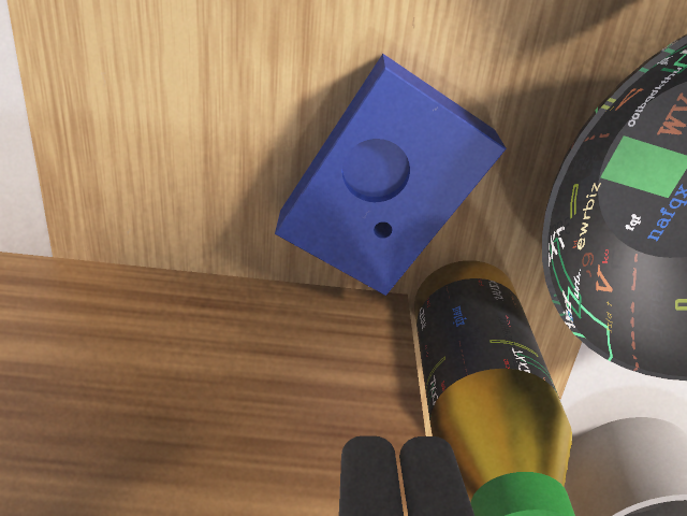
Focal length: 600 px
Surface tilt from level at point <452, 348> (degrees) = 90
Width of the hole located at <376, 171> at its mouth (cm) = 2.5
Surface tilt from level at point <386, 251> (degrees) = 0
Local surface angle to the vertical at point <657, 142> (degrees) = 90
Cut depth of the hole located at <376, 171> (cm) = 0.5
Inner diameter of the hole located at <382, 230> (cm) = 0.7
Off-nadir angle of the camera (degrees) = 30
